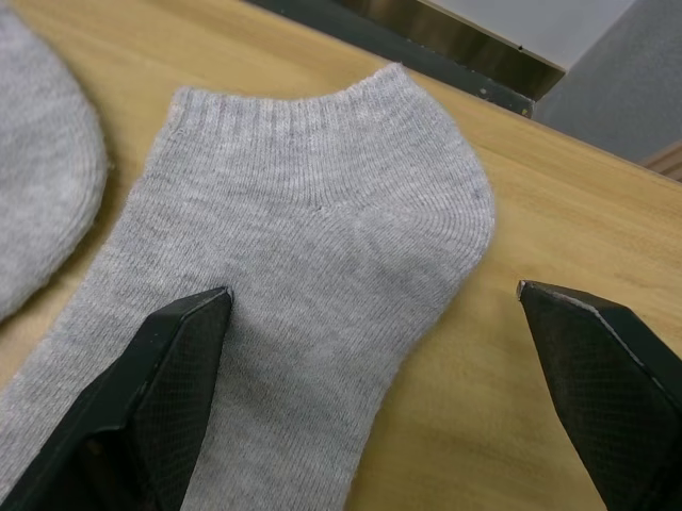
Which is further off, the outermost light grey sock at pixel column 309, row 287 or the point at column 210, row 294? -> outermost light grey sock at pixel column 309, row 287
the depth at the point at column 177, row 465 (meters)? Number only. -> 0.069
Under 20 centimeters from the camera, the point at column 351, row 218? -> yes
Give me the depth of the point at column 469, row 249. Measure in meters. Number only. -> 0.118
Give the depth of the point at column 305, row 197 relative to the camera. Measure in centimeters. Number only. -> 11.8
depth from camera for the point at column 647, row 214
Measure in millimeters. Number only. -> 154
